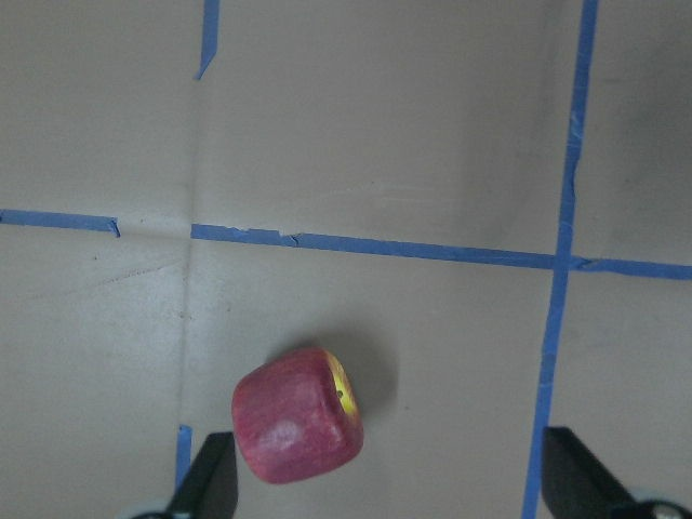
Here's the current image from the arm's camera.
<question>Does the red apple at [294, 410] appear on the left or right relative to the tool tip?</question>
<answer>Left</answer>
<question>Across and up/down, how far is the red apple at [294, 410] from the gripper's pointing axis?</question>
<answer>4.2 centimeters to the left, 4.0 centimeters down</answer>
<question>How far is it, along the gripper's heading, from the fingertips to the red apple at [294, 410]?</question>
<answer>11.9 centimeters</answer>
